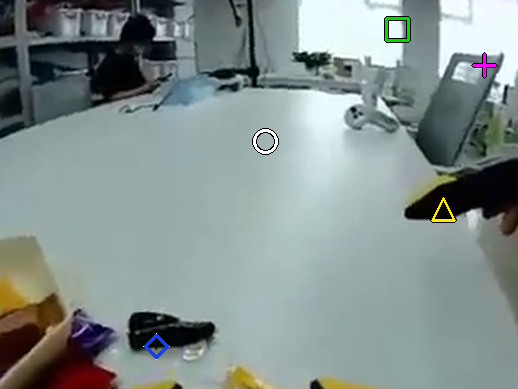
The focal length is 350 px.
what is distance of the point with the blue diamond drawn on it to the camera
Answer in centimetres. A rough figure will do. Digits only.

17

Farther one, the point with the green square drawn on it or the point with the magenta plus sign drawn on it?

point with the green square drawn on it

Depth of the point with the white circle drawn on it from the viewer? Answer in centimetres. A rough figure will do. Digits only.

63

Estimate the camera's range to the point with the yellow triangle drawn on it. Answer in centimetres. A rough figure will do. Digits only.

22

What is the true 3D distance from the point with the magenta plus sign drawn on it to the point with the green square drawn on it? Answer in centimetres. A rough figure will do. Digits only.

484

